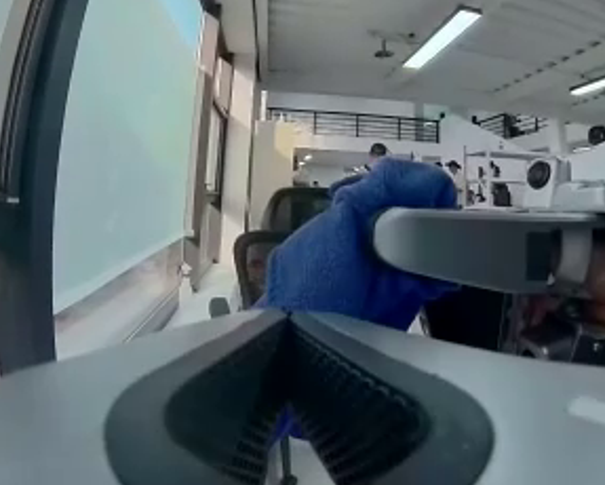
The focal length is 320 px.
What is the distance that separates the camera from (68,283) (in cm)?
83.4

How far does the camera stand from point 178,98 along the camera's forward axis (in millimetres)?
1643

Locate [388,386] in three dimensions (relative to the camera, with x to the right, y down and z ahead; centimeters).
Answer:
(2.0, 3.4, 7.4)

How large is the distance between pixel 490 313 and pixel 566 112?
19.294 feet

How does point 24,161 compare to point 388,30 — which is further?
point 388,30

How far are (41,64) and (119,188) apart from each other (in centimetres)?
68.7

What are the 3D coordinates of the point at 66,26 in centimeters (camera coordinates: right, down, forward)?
(-50.2, -42.7, 46.0)

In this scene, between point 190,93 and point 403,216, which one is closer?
point 403,216

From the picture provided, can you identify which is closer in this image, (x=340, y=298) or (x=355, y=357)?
(x=355, y=357)

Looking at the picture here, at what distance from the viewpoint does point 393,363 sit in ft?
0.27

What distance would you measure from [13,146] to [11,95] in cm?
10.1

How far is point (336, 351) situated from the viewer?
0.299 ft

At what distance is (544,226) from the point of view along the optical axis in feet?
0.40

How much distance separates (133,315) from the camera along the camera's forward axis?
1533 millimetres

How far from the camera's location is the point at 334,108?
3.97 metres

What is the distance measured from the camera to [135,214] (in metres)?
1.29

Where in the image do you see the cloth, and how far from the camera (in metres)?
(350,245), 0.139 metres
